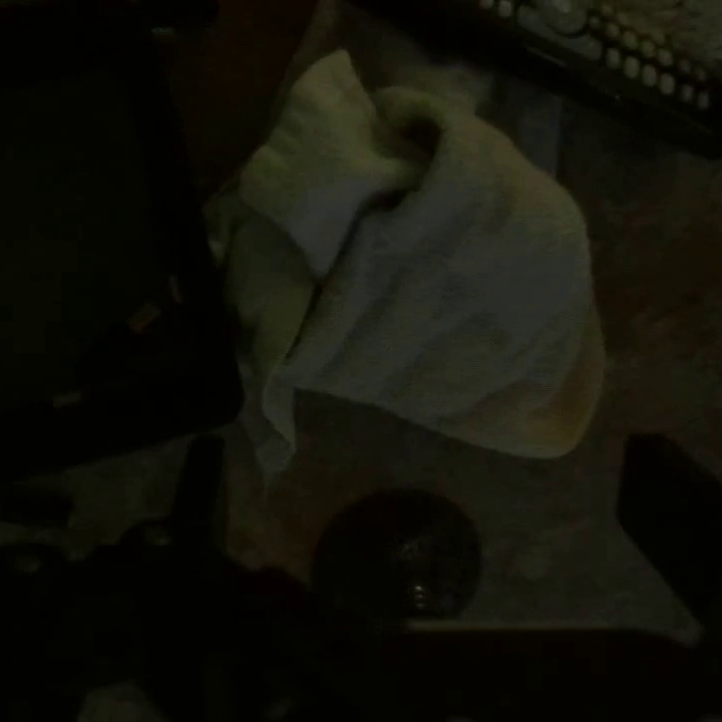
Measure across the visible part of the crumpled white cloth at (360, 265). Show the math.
True span ~ 15.0 cm
Endpoints: (226, 284), (586, 234)
Span in pixels = sqrt((586 - 226)**2 + (284 - 234)**2) = 363 px
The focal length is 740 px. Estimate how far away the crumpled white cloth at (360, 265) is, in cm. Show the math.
Depth = focal length * true span / span in pixels = 740 * 15.0 / 363 = 30.6 cm
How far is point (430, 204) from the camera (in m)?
0.27
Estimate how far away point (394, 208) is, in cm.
28.2
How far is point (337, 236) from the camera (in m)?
0.28
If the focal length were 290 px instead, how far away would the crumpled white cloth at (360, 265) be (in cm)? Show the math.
Depth = focal length * true span / span in pixels = 290 * 15.0 / 363 = 12.0 cm
